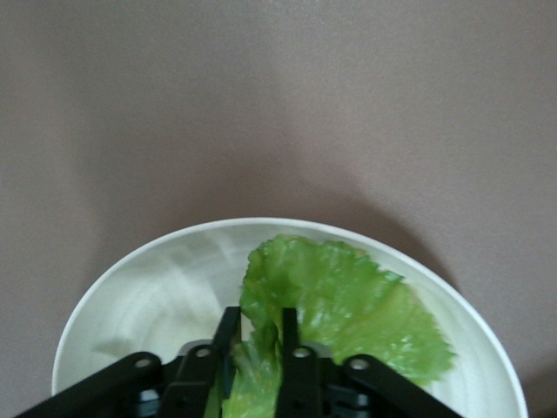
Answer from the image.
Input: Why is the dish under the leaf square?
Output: It isn't square; it's round.
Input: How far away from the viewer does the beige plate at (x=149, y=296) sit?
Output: 16.5 cm
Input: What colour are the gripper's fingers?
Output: The gripper's fingers are black.
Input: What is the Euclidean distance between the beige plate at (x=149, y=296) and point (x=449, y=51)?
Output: 17.6 cm
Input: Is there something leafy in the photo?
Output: Yes, there is a leafy piece of lettuce in view.
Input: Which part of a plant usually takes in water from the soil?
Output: The roots usually take in water from the soil.
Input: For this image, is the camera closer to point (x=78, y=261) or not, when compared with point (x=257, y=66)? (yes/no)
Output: No
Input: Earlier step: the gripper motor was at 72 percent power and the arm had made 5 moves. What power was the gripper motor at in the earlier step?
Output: 72 percent
